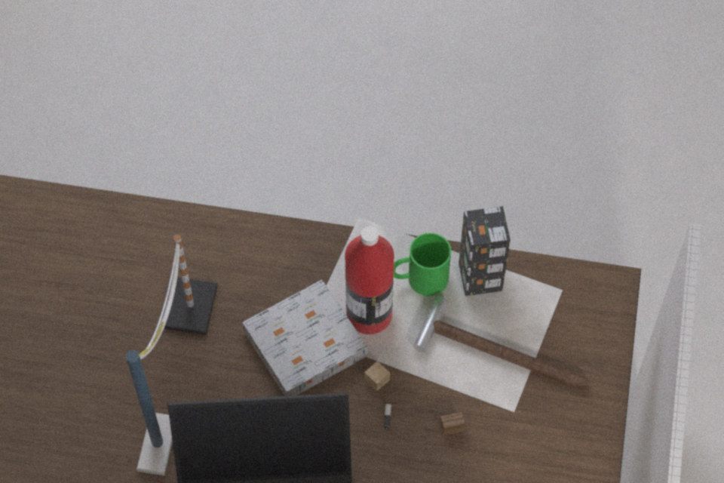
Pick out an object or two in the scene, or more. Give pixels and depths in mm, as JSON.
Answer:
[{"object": "box", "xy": [305, 339], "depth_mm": 3111}, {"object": "mug", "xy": [427, 264], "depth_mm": 3225}]

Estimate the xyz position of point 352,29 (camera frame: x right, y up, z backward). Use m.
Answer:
(-0.024, 0.535, -4.246)

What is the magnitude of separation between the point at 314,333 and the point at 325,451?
24.8 centimetres

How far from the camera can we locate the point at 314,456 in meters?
2.978

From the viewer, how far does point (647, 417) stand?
3.321 meters

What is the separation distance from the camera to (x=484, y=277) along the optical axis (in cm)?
313.9

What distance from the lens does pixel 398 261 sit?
3129 mm

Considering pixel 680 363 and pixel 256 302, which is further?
pixel 256 302

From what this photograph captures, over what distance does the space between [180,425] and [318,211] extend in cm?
116.1

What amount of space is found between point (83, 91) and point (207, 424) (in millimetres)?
1477

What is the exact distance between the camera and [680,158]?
159.82 inches

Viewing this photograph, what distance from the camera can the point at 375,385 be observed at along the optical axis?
3.088m

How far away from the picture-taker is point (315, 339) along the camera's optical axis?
3.110m

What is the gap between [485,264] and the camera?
3093 millimetres

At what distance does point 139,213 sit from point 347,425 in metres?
0.655

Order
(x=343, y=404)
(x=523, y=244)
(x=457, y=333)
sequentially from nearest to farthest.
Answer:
1. (x=343, y=404)
2. (x=457, y=333)
3. (x=523, y=244)

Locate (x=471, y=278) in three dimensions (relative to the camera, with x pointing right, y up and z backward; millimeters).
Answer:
(205, -68, -3133)

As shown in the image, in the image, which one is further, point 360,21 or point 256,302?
point 360,21
